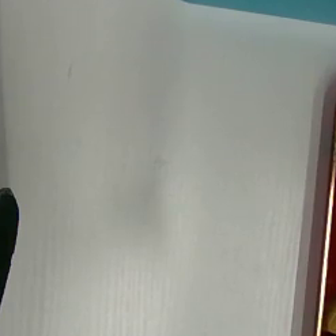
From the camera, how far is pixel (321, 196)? 382 millimeters.
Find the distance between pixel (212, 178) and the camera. 370 millimeters.
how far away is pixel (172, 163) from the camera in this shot 366 millimeters.
